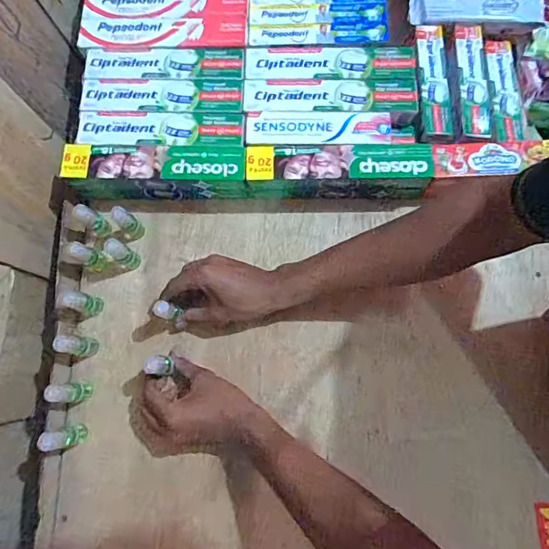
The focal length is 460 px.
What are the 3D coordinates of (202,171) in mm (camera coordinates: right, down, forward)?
(-87, -128, 546)

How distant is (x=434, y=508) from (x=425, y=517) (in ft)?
0.05

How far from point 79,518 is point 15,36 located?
1.877ft

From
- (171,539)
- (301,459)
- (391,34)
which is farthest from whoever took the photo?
(391,34)

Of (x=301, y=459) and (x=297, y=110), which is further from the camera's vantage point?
(x=297, y=110)

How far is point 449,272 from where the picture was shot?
477mm

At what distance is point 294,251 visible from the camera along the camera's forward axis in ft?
1.98

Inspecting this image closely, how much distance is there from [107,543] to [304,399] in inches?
10.49

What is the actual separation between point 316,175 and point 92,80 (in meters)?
0.32

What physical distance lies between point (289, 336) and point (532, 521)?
0.33 meters

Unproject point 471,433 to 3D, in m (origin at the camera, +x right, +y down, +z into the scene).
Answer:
(0.229, 0.180, 0.557)

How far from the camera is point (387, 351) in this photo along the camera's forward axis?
0.58 meters

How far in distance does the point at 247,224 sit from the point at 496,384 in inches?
14.24

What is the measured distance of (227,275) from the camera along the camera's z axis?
52.4cm

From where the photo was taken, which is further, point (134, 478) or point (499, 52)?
point (499, 52)

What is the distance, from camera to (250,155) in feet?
1.80

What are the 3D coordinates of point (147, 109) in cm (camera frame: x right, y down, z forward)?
(-16.1, -21.2, 56.5)

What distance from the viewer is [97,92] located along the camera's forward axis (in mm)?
568

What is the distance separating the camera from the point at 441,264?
470mm

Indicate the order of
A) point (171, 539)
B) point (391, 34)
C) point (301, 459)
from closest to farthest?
point (301, 459) < point (171, 539) < point (391, 34)

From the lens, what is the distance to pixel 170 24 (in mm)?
589

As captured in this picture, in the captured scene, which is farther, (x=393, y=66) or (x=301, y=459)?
(x=393, y=66)

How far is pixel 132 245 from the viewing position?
0.60 m
